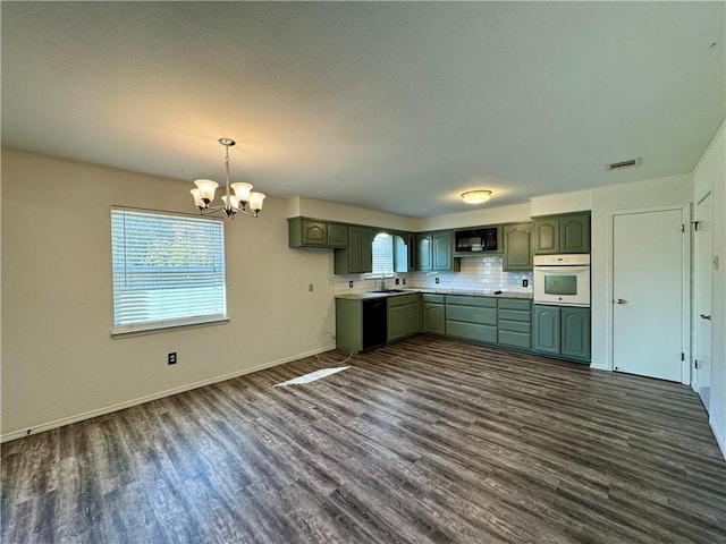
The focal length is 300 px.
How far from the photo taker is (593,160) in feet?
9.73

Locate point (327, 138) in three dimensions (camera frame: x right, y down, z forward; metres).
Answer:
(-0.28, -1.05, 2.39)

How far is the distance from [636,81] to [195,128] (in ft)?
9.09

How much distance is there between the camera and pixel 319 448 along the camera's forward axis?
7.73 ft

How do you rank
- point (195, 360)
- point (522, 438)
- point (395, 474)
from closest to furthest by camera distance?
point (395, 474), point (522, 438), point (195, 360)

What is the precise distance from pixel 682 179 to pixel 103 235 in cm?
623

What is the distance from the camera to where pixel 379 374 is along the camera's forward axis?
12.9ft

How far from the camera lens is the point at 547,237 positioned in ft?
14.7

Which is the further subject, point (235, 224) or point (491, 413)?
point (235, 224)

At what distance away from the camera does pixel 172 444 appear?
95.4 inches

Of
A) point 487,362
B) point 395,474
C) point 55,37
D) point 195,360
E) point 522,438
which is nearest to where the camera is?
point 55,37

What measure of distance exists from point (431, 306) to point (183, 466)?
455 cm

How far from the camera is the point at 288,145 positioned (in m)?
2.52

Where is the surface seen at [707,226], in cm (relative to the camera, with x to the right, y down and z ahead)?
(326, -44, 287)

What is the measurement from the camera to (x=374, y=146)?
8.39ft

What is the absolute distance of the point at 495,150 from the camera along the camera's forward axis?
2.65 meters

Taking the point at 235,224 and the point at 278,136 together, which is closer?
the point at 278,136

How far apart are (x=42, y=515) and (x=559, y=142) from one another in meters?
4.33

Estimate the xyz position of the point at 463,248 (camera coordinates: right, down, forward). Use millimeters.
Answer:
(1886, -437, 5688)

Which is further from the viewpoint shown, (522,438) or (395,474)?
(522,438)

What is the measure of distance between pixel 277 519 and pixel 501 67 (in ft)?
8.88

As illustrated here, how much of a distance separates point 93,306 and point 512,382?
4.51 meters

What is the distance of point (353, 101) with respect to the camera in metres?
1.85
